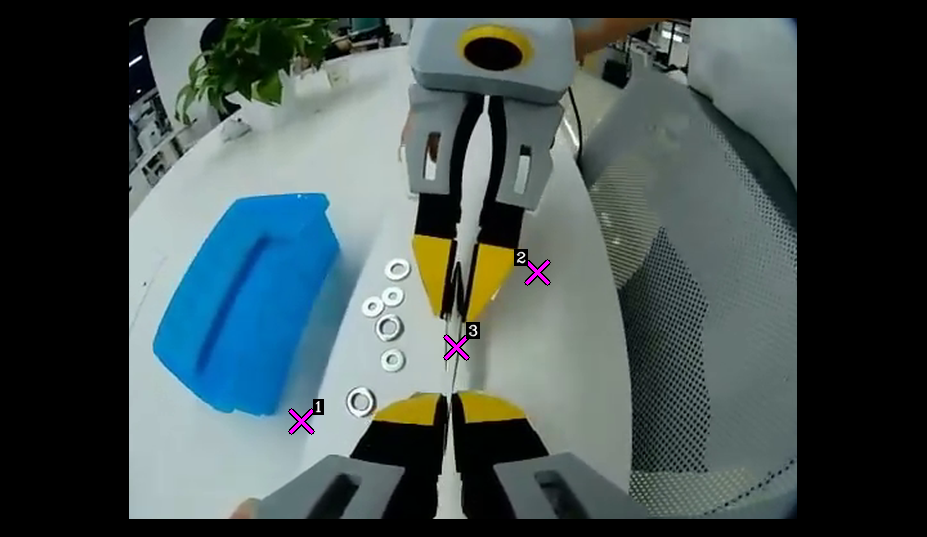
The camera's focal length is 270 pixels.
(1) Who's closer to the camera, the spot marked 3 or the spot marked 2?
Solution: The spot marked 3
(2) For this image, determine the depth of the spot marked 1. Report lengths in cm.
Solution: 13.3 centimetres
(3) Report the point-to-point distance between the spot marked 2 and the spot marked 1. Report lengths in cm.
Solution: 20.2 centimetres
